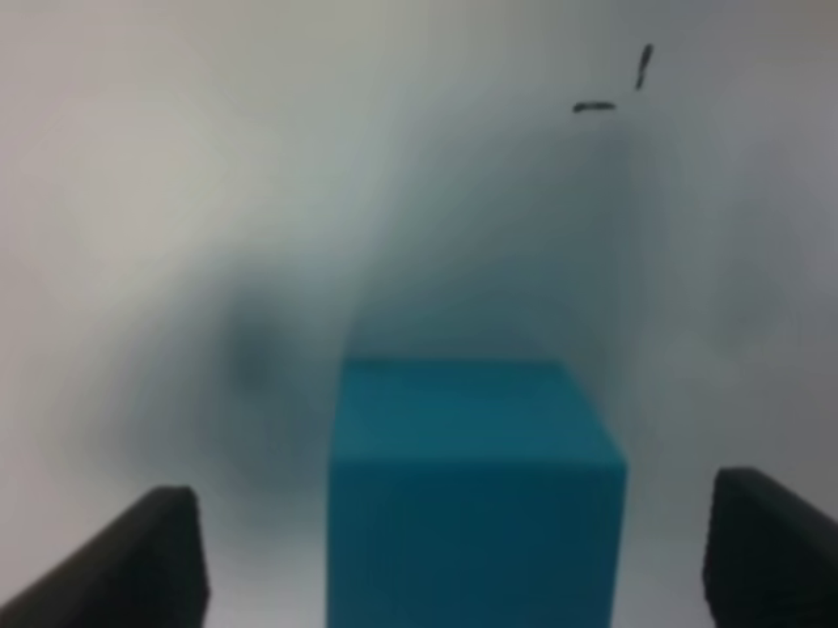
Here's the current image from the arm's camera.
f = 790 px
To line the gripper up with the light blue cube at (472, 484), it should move 0.1 in to the right and 0.5 in up.
